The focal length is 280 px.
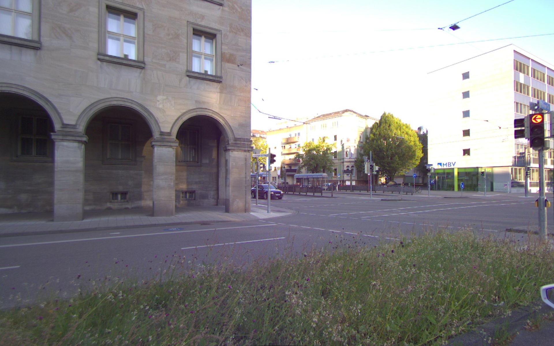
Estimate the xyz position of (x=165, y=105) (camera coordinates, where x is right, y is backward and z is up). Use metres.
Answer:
(-5.29, -13.21, 3.13)

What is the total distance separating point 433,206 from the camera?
1757 centimetres

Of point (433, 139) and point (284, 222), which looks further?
point (433, 139)

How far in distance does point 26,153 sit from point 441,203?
79.0 feet

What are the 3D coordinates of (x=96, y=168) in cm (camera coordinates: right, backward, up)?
(-949, -1475, 34)

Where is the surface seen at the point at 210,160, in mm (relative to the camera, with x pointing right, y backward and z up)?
(-4275, -17772, 885)

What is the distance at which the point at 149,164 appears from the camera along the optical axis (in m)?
16.1

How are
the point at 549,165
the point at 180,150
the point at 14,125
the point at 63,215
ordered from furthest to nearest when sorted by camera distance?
the point at 549,165 > the point at 180,150 > the point at 14,125 > the point at 63,215

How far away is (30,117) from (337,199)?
20.2 m

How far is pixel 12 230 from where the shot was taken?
9189 millimetres

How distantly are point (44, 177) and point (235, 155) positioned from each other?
30.1 ft

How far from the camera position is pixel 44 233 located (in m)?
9.25

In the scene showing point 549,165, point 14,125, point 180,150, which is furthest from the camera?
point 549,165

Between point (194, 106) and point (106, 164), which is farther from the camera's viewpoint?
point (106, 164)

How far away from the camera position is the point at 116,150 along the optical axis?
15429mm

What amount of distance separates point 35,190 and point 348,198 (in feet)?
68.8

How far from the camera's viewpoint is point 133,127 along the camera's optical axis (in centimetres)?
1560

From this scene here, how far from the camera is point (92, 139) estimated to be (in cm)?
1466

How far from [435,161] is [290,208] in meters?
43.5

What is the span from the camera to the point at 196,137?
17.5m

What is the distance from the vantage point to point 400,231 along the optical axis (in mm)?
8989

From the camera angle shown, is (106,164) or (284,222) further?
(106,164)

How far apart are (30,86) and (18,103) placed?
3.64 m
